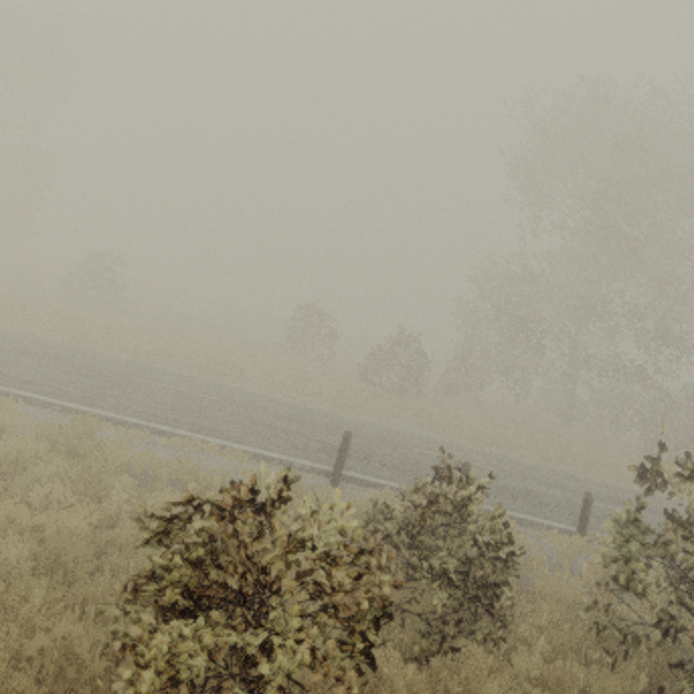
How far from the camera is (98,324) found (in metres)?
24.3

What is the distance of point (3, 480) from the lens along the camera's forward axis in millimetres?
10038

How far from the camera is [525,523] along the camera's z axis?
13889mm

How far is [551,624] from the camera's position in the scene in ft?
29.7

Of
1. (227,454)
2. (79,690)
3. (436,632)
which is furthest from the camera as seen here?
(227,454)

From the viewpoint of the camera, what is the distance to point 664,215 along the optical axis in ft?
88.7

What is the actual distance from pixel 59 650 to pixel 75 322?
19.7m

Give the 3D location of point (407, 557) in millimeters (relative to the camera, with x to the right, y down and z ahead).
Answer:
(779, 2370, 8056)

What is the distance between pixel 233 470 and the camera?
12870 millimetres

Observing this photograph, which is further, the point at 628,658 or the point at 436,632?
the point at 628,658

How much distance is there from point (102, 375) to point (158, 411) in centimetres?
282

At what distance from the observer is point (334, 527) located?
5.11 meters

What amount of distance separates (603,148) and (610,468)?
15676 mm

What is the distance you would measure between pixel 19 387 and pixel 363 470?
7.07 metres

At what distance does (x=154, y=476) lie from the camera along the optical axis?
11.2m

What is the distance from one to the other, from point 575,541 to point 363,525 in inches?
195

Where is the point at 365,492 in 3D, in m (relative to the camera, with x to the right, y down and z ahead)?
(0.47, 2.74, 13.47)

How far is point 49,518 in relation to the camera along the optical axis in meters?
8.39

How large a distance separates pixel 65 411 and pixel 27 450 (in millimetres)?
4045

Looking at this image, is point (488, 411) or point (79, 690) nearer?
point (79, 690)

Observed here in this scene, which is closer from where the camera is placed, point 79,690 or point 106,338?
point 79,690

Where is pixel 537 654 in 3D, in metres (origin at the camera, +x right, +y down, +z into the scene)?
(2.32, 3.56, 8.19)

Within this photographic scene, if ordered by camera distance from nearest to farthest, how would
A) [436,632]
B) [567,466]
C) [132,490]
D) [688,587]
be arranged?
[436,632], [688,587], [132,490], [567,466]
